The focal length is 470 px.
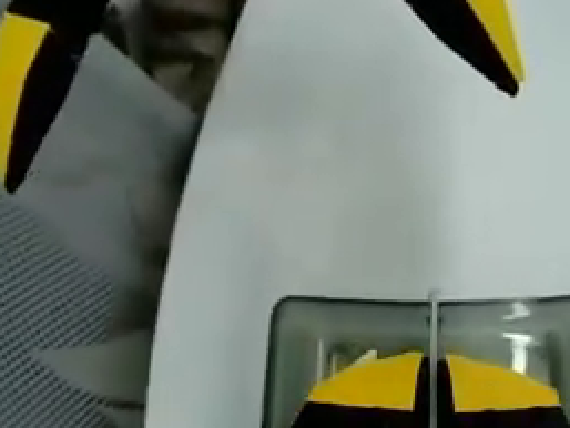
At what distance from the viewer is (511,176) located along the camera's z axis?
207mm

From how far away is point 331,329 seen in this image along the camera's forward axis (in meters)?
0.168

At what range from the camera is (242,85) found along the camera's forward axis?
285 mm

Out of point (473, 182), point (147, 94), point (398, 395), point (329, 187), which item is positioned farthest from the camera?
point (147, 94)

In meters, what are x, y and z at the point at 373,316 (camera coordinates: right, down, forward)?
(0.029, 0.036, 0.160)

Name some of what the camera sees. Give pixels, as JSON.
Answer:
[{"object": "thin clear plastic divider", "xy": [433, 320]}]

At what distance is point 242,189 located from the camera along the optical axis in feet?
0.817

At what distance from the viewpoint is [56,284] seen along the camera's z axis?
8.41 inches

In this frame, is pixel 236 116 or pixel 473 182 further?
pixel 236 116

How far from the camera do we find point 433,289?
0.644 feet

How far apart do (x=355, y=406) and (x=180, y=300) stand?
159mm

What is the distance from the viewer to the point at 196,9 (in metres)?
0.813

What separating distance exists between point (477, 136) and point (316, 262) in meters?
0.104

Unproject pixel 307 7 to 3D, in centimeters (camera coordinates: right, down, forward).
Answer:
(1.0, -14.1, 30.4)

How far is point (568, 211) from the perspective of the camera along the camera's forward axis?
0.190 metres

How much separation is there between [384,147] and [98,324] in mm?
177

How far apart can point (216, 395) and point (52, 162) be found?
0.438 ft
